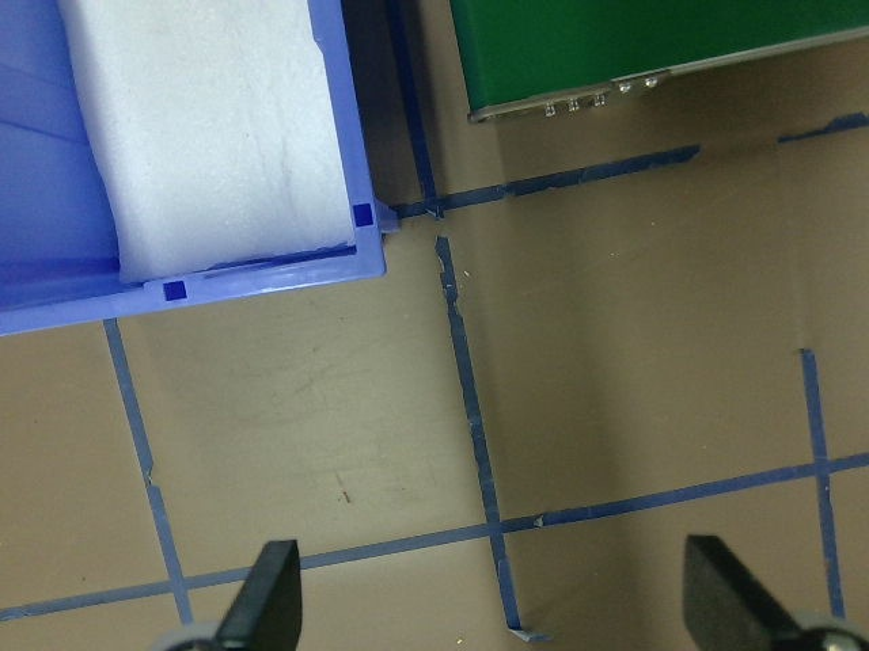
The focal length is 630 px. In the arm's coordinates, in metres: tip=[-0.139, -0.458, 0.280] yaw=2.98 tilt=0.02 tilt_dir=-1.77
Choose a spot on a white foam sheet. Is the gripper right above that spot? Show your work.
White foam sheet: at (204, 94)
Going straight down, the gripper lands at: (458, 371)
Offset right in the picture ≈ -0.157 m
Offset up in the picture ≈ 0.184 m
Picture right, in the arm's axes = (cos(yaw), sin(yaw)) = (cos(2.98), sin(2.98)) = (-0.987, 0.161)
Picture up, in the arm's axes = (-sin(yaw), cos(yaw)) = (-0.161, -0.987)
Move = offset right × picture right + offset up × picture up = -0.157 × (-0.987, 0.161) + 0.184 × (-0.161, -0.987) = (0.125, -0.207) m
Goal = tip + move = (-0.139, -0.458) + (0.125, -0.207) = (-0.014, -0.665) m
Distance to move = √(0.125² + (-0.207)²) = 0.242 m
Lined up (within 0.02 m)? 0.242 ≥ 0.02, so no
